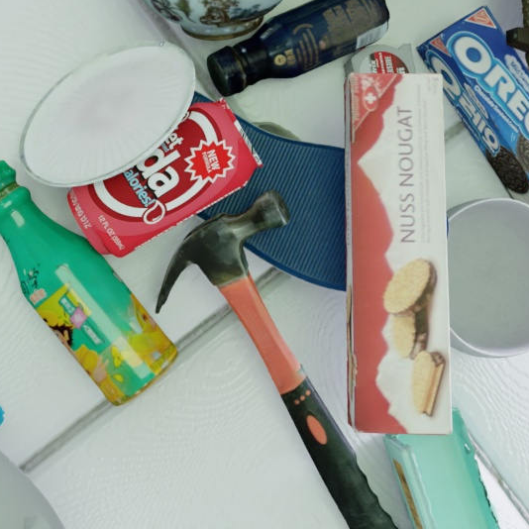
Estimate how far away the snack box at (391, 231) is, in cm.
69.6
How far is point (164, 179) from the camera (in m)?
0.669
